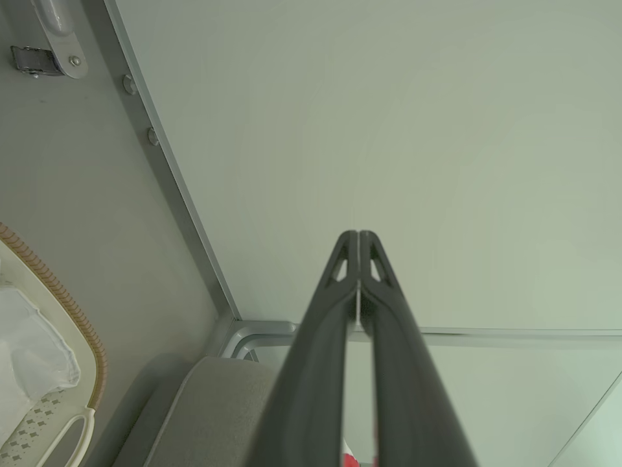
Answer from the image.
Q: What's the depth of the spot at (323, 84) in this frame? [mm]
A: 519 mm.
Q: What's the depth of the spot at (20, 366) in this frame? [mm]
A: 412 mm.
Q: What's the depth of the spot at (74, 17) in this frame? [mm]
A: 526 mm.
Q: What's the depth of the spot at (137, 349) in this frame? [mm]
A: 673 mm.
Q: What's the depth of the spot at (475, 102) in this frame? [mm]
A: 472 mm.
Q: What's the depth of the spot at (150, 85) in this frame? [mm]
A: 586 mm.
